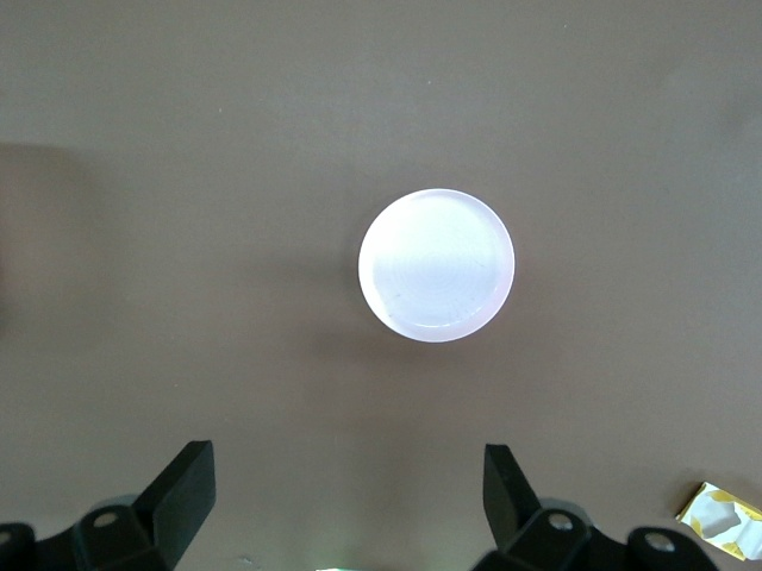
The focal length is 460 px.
Q1. width of the pale pink plate? Use a full sentence.
A1. The physical width of the pale pink plate comes out to 187 millimetres.

Q2. Need depth of the yellow-and-white scrap from the camera. Use a full sentence.
A2. In camera coordinates, the yellow-and-white scrap has a depth of 631 millimetres.

